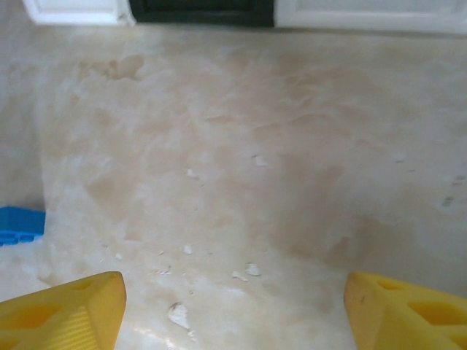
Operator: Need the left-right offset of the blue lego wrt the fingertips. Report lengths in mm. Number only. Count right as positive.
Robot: -163
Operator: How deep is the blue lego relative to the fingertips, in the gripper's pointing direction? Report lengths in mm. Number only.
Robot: 113
